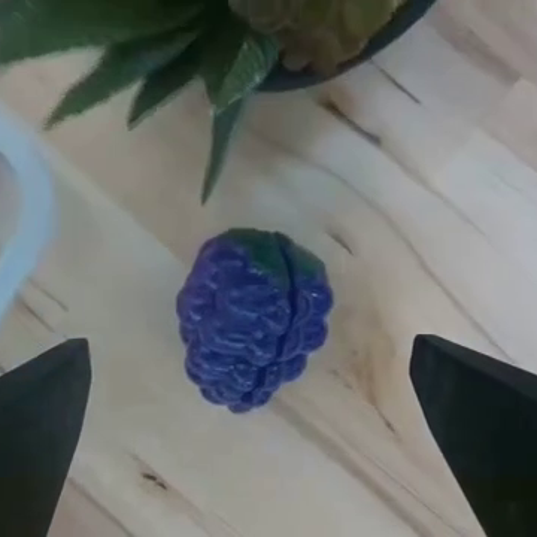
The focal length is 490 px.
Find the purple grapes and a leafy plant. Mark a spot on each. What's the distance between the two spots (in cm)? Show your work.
Purple grapes: at (252, 316), depth ≈ 13.8 cm
Leafy plant: at (173, 44), depth ≈ 10.8 cm
Difference in the image plane ≈ 6.7 cm
Depth difference = 13.8 - 10.8 = 3.0 cm
Total distance = sqrt(difference in the image plane^2 + depth difference^2) = sqrt(6.7^2 + 3.0^2) = 7.3 cm
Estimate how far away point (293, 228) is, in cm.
18.2
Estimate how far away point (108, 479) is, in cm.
19.4
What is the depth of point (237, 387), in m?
0.154
